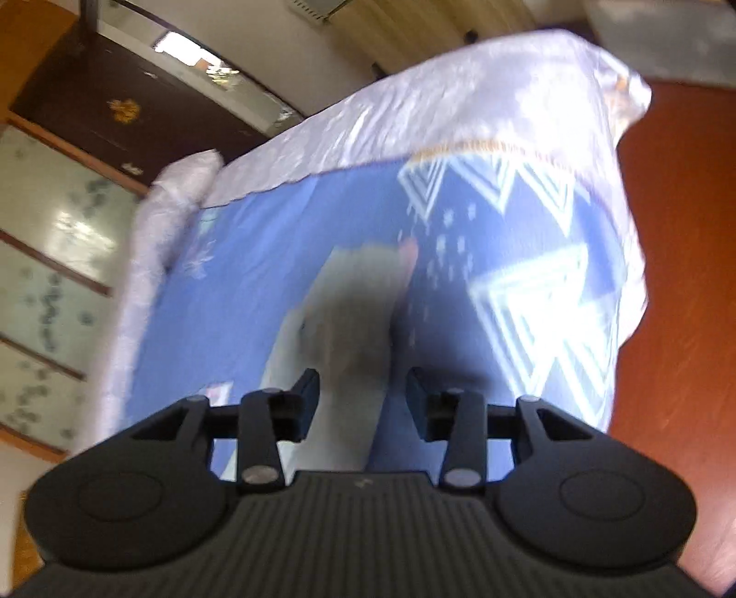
[request] Give a pixel on any blanket, and its distance along the optical axis in millimetres. If it isn't there, say 'N/A'.
[reply] 285,258, 378mm
[request] depth from camera for the spot at 195,83
A rough figure will do. Answer in a sentence.
[reply] The depth is 2266mm.
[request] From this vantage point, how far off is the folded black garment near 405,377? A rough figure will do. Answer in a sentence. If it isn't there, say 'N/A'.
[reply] N/A
